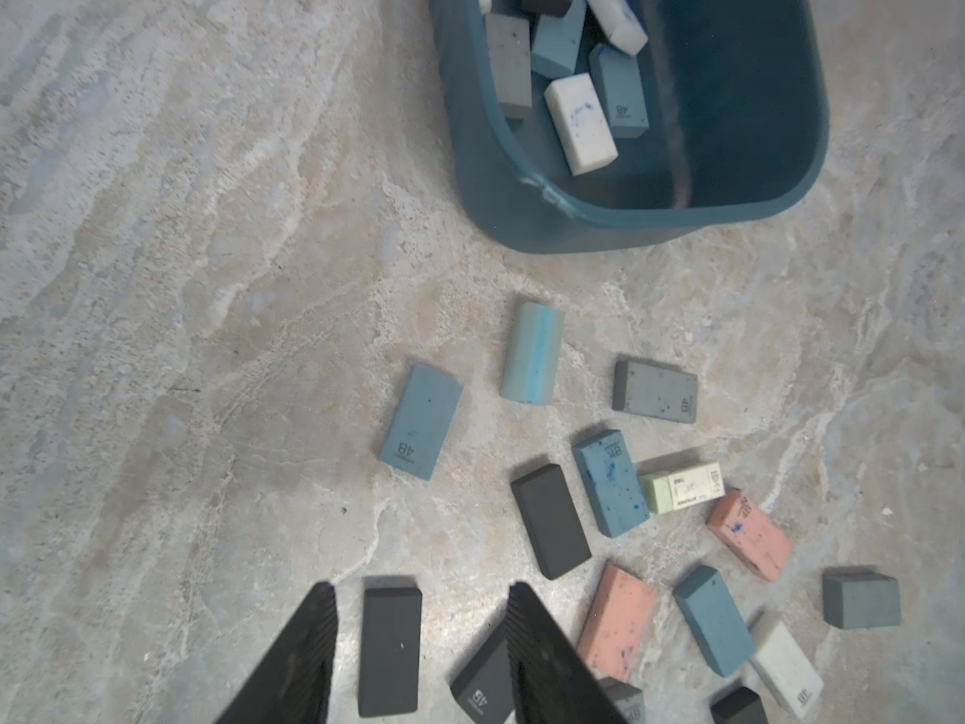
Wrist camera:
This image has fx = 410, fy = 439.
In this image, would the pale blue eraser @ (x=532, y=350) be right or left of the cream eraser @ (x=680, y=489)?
left
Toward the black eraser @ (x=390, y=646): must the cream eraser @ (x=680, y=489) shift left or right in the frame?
left
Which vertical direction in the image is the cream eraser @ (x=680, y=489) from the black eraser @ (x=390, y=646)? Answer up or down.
up
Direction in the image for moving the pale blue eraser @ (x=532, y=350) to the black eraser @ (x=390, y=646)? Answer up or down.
down
